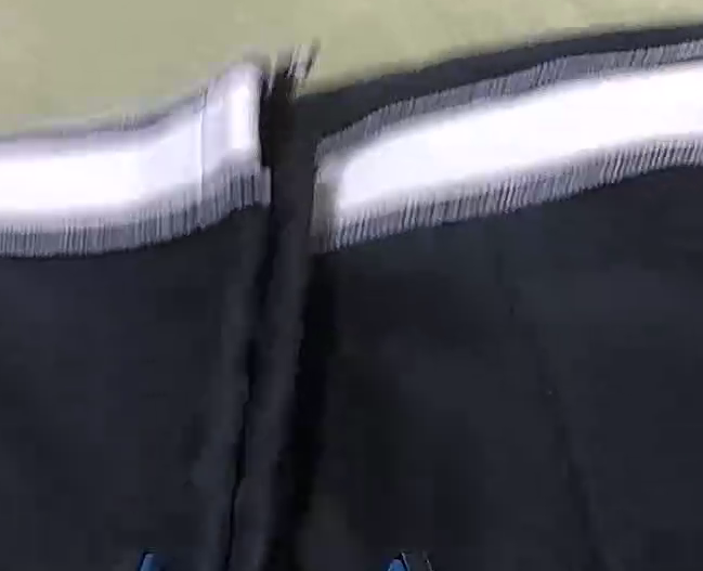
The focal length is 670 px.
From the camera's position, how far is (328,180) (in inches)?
6.94

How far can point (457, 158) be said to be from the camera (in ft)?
0.594

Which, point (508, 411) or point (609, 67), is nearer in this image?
point (508, 411)

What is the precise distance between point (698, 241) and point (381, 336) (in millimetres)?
85

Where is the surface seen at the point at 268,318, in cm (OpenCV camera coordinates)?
(-1.7, 0.7, 14.0)

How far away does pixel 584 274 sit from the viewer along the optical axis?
14.8 cm

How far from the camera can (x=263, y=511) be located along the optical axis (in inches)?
4.40

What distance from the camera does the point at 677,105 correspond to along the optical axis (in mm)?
188

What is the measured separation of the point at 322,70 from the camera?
319 millimetres

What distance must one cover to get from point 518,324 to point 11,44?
479 millimetres

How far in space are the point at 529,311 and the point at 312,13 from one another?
0.972 ft

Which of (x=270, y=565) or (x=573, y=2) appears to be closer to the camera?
(x=270, y=565)

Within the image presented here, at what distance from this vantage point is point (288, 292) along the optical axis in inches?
5.66

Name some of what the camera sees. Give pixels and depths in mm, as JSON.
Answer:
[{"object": "pants", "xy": [638, 422], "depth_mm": 121}]

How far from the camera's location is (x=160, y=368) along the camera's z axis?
0.137 meters

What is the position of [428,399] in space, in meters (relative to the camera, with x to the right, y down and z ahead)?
(0.015, 0.022, 0.128)

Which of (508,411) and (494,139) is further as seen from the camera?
(494,139)
